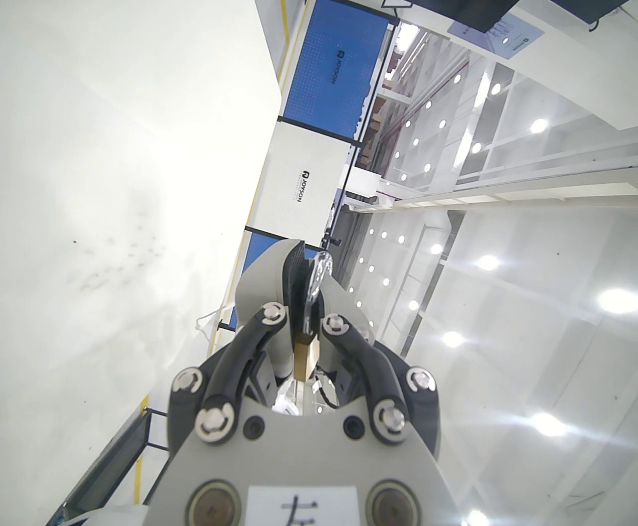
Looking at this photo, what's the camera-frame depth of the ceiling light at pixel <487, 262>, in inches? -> 204.2
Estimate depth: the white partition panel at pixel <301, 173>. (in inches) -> 119.9
